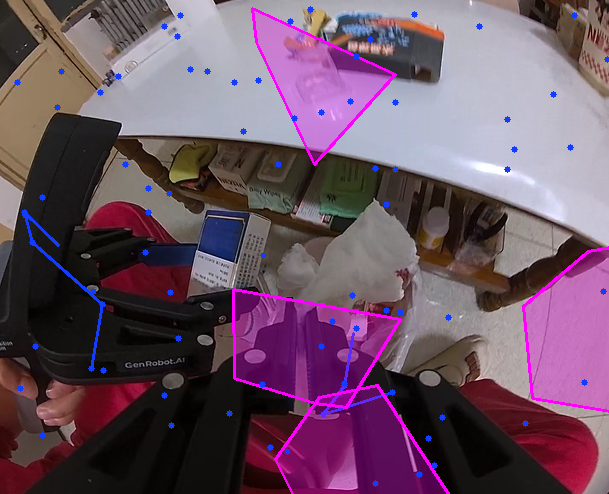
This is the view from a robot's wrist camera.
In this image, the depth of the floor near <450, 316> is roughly 54.9 cm.
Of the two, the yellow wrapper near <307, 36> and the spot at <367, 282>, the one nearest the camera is the spot at <367, 282>.
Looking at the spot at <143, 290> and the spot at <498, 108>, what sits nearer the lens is the spot at <498, 108>.
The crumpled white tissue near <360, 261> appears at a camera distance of 13.2 cm.
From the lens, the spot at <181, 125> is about 22.1 cm away.
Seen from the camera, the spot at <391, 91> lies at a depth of 16.9 cm.
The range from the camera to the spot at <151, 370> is 8.6 cm.
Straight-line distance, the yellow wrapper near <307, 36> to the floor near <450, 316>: 62.0 cm.
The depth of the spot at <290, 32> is 24.6 cm.
